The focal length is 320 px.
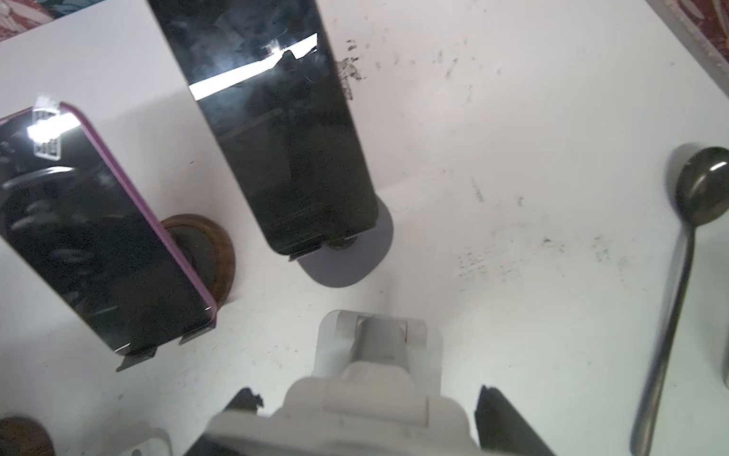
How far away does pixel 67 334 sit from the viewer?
0.27m

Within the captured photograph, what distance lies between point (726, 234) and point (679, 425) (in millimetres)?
132

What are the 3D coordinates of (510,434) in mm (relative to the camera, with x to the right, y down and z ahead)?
(34, 44, 74)

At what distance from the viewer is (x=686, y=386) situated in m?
0.21

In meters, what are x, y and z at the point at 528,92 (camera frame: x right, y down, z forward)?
(0.145, -0.112, 0.278)

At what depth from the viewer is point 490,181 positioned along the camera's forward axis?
0.854 feet

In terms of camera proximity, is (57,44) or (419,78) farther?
(57,44)

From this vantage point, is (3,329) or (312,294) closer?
(312,294)

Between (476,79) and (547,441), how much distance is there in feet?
0.88

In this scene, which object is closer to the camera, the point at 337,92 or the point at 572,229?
the point at 337,92

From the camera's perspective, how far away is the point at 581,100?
10.60 inches

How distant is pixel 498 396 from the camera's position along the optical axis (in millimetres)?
87

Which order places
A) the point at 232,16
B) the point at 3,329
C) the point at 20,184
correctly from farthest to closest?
the point at 3,329
the point at 20,184
the point at 232,16

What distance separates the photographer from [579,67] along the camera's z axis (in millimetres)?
278

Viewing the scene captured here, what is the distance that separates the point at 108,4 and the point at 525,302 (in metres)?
0.53

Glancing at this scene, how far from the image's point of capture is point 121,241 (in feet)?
0.63

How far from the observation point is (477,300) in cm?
23.8

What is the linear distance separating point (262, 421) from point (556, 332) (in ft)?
0.75

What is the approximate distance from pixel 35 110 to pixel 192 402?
198 mm

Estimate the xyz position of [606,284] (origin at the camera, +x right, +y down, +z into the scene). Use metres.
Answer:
(0.176, 0.038, 0.230)

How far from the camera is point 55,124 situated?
0.16m

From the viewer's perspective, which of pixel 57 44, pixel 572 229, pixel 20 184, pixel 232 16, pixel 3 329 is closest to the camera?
pixel 232 16

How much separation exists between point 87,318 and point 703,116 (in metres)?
0.47
